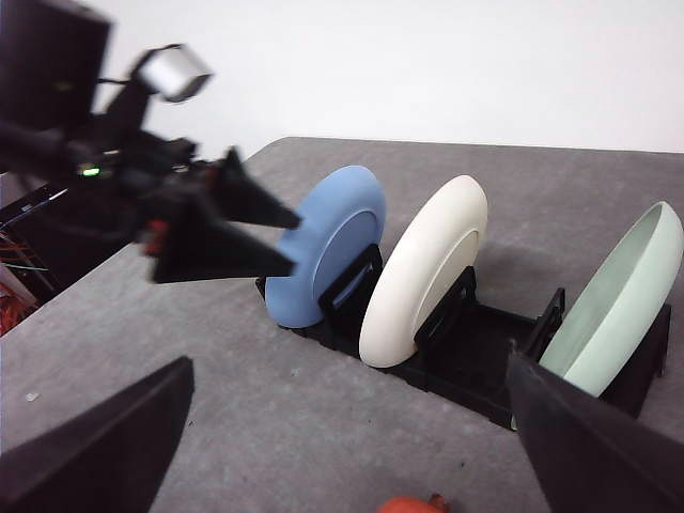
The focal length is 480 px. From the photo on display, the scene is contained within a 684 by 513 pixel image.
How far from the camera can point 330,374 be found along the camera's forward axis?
532 mm

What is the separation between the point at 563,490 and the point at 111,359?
68.6 centimetres

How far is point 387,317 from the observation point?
39.3cm

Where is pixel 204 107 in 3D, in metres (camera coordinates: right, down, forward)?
(-0.380, -0.383, 1.257)

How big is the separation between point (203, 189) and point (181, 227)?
0.110 feet

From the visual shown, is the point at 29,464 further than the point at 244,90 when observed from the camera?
No

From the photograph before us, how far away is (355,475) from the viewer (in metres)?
0.432

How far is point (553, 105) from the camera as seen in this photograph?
0.724 metres

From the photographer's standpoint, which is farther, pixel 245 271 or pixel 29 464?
pixel 245 271

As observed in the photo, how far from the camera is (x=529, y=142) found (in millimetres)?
784

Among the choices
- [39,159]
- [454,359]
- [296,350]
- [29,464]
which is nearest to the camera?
[29,464]

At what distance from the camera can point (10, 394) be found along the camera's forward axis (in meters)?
0.672

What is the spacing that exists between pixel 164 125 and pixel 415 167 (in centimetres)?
92.1

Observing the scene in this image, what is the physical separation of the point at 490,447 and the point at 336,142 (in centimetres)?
75.4

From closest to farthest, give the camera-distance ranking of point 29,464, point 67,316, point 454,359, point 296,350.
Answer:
point 29,464, point 454,359, point 296,350, point 67,316

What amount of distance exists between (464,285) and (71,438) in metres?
0.440

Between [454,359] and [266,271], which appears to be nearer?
[266,271]

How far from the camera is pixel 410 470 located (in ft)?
1.379

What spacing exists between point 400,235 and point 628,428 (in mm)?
616

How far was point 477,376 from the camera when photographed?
468 mm

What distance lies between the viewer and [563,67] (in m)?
0.682

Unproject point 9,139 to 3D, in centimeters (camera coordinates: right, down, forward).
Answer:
(-21.1, -7.1, 29.9)

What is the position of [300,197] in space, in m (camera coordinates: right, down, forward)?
(-0.093, -0.106, 0.883)
